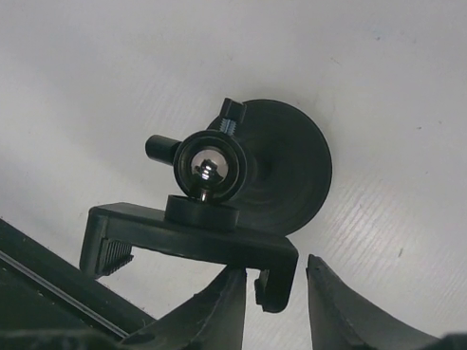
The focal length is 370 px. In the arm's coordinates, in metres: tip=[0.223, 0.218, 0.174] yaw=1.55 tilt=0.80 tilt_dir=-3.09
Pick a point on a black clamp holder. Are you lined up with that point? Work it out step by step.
Black clamp holder: at (262, 160)
Going straight down, the gripper lands at: (275, 264)
Offset right in the picture ≈ -0.025 m
Offset up in the picture ≈ 0.053 m
Picture right, in the arm's axes = (cos(yaw), sin(yaw)) = (cos(1.55), sin(1.55)) = (0.021, 1.000)
Picture up, in the arm's axes = (-sin(yaw), cos(yaw)) = (-1.000, 0.021)
Move = offset right * picture right + offset up * picture up = -0.025 * (0.021, 1.000) + 0.053 * (-1.000, 0.021) = (-0.054, -0.024) m
Goal = tip + move = (0.223, 0.218) + (-0.054, -0.024) = (0.169, 0.194) m
Distance to move = sqrt((-0.054)^2 + (-0.024)^2) = 0.059 m
Lined up (within 0.02 m)? 0.059 >= 0.02, so no
